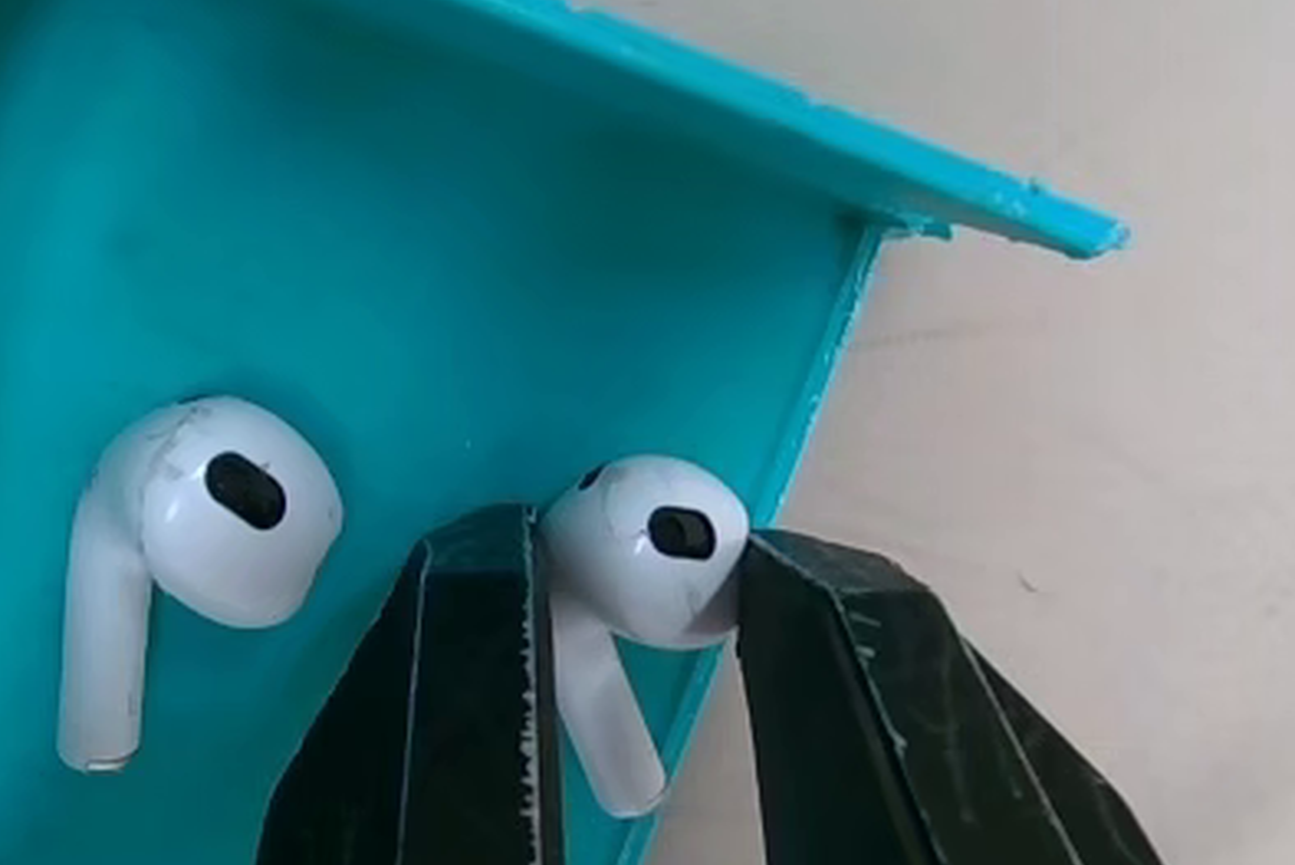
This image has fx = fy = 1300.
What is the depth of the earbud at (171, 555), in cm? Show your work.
True span ≈ 2.5 cm
Endpoints: (62, 652), (304, 439)
Span in the image = √((304 − 62)² + (652 − 439)²) = 322 px
Depth = focal length × true span / span in the image = 1300 × 2.5 / 322 = 10.1 cm
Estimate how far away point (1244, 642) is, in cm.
12.8
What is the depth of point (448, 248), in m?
0.100
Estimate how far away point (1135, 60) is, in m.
0.109
